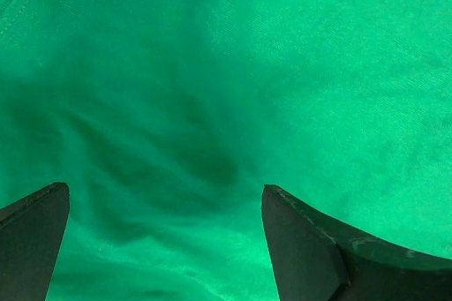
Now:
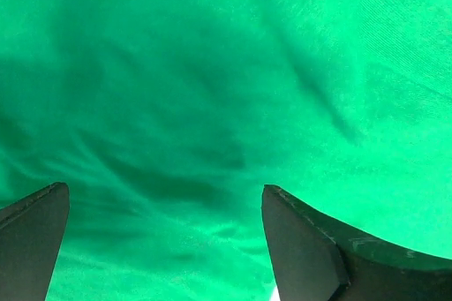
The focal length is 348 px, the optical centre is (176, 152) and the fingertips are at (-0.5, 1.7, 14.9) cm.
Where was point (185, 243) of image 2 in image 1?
[162, 283]
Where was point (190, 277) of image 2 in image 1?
out of view
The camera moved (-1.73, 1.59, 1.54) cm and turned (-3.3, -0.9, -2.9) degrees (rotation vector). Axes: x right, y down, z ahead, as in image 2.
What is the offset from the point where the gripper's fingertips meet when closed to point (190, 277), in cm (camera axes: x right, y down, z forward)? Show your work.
In image 1: out of view, so can't triangulate
Depth ≈ 23.7 cm
Right of the camera = (x - centre x) * depth / focal length = (190 - 176) * 23.7 / 348 = 1.0 cm
Down from the camera = (y - centre y) * depth / focal length = (277 - 152) * 23.7 / 348 = 8.5 cm
From the fingertips = (right, down, depth) - fingertips = (1.0, 8.5, 23.7) - (-0.5, 1.7, 14.9) = (1.5, 6.8, 8.8) cm
Would closing now pinch that exact spot? no
